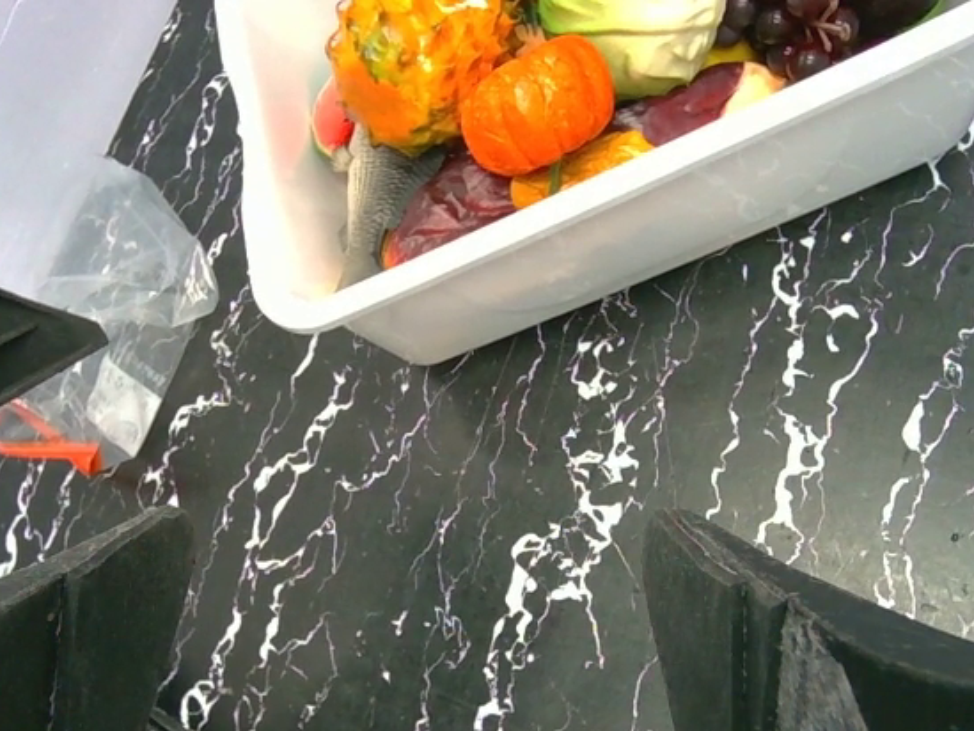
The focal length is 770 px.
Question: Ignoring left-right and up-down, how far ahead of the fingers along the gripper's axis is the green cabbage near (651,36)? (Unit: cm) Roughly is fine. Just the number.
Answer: 32

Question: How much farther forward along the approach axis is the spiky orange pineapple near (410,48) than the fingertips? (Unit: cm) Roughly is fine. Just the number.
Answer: 33

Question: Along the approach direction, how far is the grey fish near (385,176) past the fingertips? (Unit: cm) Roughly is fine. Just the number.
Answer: 35

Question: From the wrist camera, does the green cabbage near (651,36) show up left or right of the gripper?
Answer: right

